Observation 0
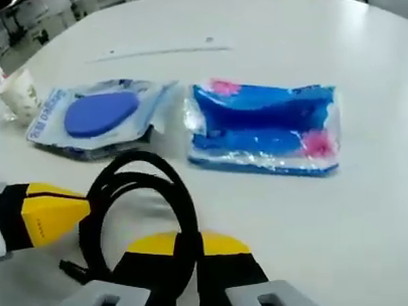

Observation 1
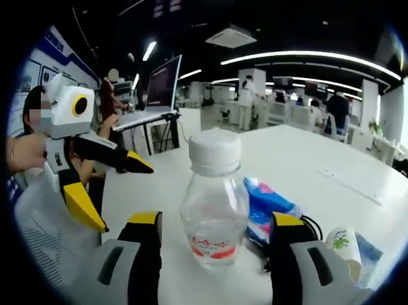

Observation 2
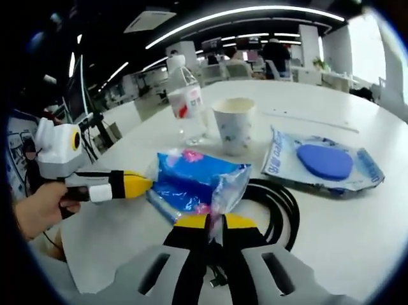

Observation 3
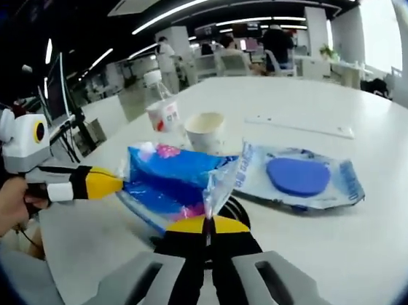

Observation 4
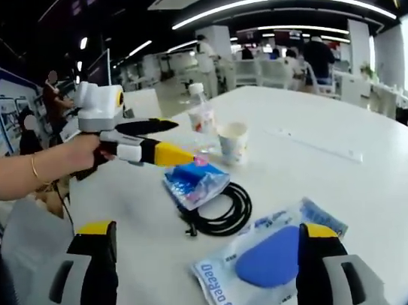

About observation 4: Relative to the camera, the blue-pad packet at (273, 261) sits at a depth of 0.158 metres.
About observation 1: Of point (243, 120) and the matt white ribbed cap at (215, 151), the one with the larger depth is point (243, 120).
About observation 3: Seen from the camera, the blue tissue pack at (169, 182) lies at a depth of 0.145 metres.
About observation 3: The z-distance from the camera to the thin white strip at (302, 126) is 0.315 metres.
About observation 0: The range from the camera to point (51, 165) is 0.201 metres.
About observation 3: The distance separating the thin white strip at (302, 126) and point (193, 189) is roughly 0.320 metres.
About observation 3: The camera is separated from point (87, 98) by 3.936 metres.
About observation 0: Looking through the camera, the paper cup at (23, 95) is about 0.224 metres away.
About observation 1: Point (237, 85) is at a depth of 5.061 metres.
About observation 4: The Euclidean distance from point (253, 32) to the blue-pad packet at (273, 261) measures 3.668 metres.
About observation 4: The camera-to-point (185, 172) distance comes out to 0.315 metres.
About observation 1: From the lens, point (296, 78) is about 4.031 metres away.
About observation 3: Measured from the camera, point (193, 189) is 0.132 metres away.
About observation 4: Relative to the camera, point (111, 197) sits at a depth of 0.333 metres.
